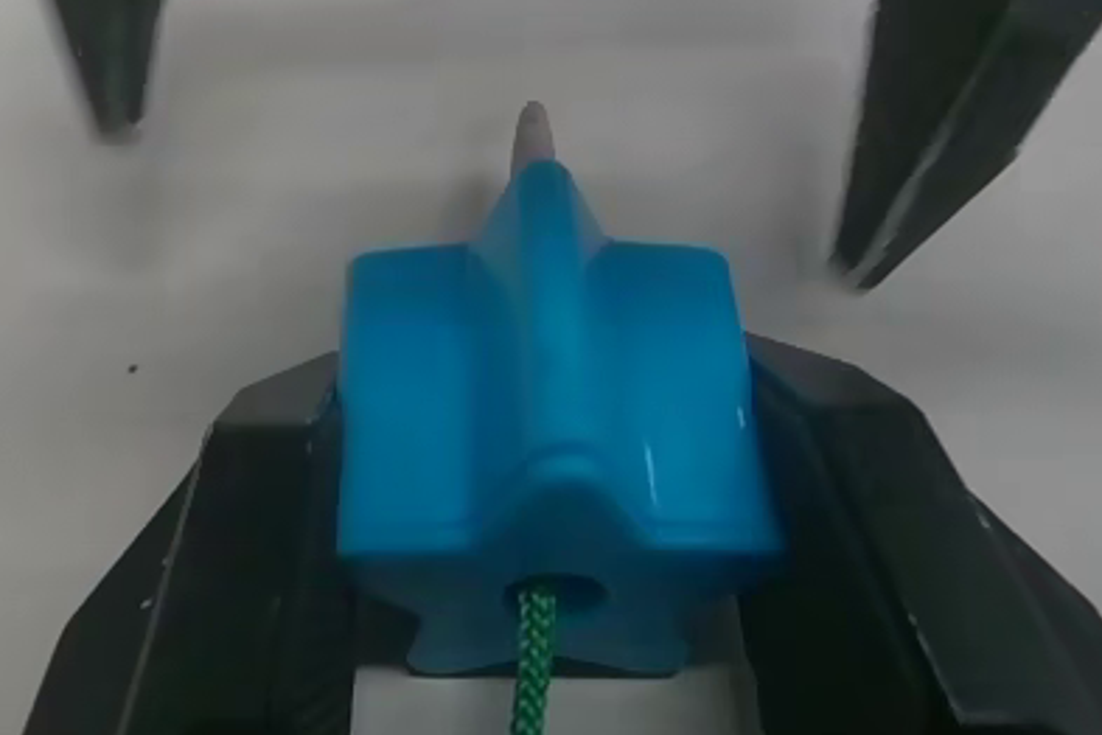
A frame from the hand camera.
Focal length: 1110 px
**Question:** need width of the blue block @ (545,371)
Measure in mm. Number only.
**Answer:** 29

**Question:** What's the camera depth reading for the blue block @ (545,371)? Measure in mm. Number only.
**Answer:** 73

